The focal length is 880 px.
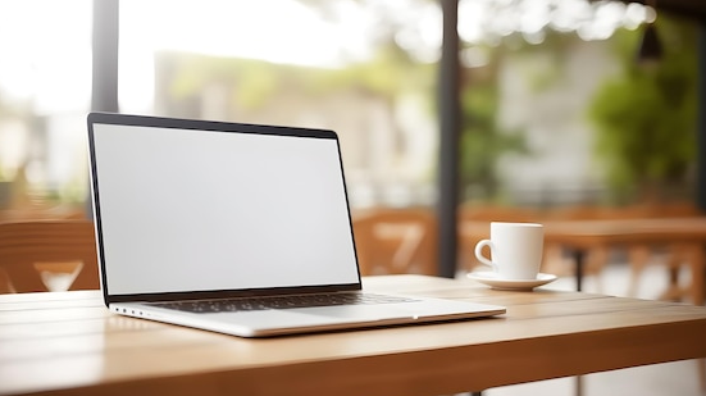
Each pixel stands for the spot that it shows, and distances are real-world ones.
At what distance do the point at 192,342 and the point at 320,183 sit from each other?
0.47 metres

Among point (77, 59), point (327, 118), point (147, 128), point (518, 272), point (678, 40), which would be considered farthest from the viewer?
point (327, 118)

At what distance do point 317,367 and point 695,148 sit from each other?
189 inches

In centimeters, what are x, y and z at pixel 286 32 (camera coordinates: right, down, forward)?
(-41, -102, 545)

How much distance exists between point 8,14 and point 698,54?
12.2 ft

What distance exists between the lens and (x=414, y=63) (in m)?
8.06

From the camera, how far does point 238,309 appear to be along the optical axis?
3.02 ft

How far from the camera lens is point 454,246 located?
3.48 meters

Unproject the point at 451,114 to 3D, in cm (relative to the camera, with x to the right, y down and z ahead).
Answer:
(38, -32, 340)

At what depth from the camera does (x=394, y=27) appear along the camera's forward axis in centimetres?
733

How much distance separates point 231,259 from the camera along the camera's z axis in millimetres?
1061

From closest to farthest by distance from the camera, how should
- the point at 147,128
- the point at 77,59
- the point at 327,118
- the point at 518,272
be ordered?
1. the point at 147,128
2. the point at 518,272
3. the point at 77,59
4. the point at 327,118

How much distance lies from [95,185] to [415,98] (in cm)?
758

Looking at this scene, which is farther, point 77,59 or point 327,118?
point 327,118

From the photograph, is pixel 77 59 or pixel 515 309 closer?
pixel 515 309

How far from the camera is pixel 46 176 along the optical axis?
5513mm

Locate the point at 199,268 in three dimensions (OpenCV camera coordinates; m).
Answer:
(-0.18, 0.08, 1.03)

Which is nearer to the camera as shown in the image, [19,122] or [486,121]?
[19,122]

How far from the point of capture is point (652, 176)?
9.18 metres

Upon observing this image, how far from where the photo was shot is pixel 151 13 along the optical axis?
3.28 m

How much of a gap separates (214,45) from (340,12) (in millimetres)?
979

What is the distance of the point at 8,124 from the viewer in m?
5.62

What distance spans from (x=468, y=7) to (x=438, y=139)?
527 millimetres
